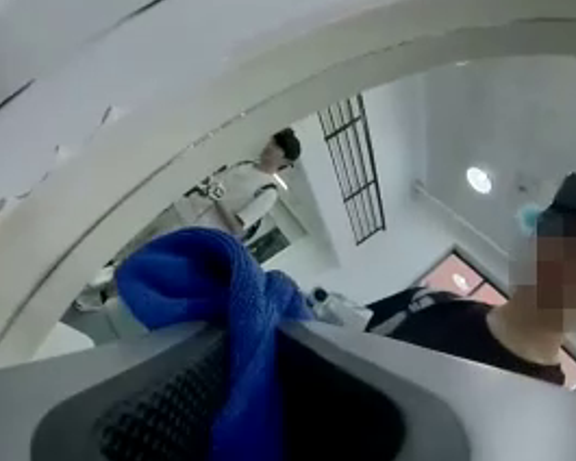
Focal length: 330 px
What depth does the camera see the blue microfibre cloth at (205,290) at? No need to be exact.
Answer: around 5in
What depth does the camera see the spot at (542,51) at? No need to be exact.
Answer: around 8in
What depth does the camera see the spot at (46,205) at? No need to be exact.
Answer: around 8in
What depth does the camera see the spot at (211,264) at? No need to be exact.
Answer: around 5in
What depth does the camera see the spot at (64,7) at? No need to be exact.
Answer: around 28in
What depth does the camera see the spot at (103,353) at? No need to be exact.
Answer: around 3in
